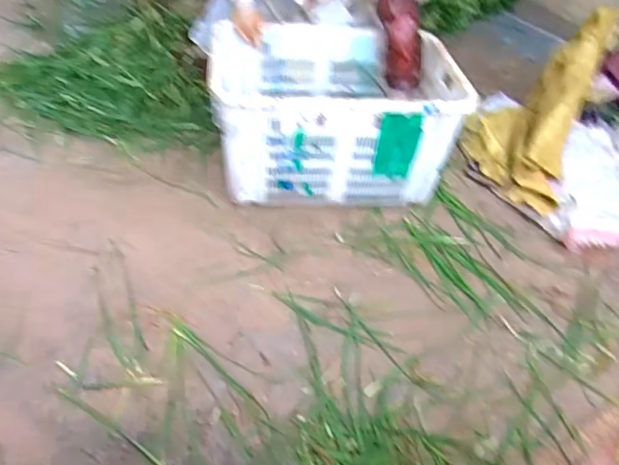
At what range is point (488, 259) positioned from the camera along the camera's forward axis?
5.013 ft

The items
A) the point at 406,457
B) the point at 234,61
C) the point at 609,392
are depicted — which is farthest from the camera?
the point at 234,61

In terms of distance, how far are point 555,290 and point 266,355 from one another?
2.792 ft

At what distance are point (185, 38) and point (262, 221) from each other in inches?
41.28

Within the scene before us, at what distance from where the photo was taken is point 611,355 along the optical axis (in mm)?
1234

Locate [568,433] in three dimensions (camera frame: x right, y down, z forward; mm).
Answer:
(529, 410, 1050)

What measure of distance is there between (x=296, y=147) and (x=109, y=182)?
622mm

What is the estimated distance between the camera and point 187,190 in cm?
159.4

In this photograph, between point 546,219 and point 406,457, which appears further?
point 546,219

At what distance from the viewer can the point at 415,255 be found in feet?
4.90

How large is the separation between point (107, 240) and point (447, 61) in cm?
112.8

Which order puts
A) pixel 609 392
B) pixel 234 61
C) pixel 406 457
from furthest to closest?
1. pixel 234 61
2. pixel 609 392
3. pixel 406 457

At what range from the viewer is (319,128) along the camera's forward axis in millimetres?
1362

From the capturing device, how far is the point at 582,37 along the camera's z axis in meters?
1.83

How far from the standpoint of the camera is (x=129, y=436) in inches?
39.03

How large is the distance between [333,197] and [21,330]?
86.7 centimetres

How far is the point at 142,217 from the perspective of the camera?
1.48 metres

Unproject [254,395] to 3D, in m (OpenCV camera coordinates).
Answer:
(-0.113, 0.337, 1.067)

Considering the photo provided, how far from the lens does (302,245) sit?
1.42 meters

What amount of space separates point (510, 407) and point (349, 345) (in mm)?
366

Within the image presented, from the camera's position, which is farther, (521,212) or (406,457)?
(521,212)

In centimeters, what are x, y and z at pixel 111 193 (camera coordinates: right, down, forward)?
(-60.2, -11.9, 156.7)

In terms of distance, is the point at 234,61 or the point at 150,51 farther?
the point at 150,51
